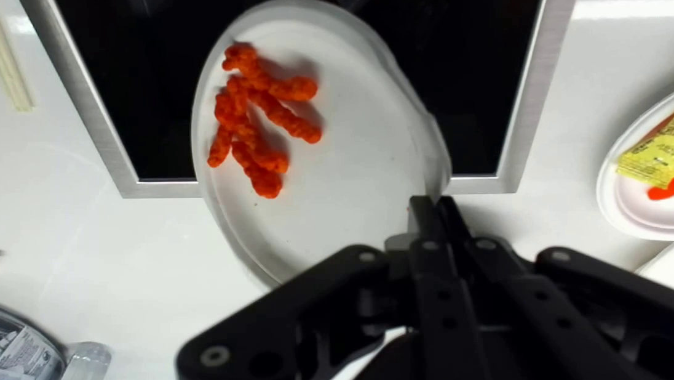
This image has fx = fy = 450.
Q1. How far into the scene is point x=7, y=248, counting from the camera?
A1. About 39.0 cm.

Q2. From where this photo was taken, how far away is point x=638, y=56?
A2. About 24.8 cm.

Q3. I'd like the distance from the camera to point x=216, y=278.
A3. 41.2 cm, roughly.

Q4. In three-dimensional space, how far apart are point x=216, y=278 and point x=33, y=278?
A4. Close to 16.8 cm.

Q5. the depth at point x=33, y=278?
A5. 42.0 cm from the camera.

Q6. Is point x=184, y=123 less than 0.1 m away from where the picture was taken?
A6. Nope.

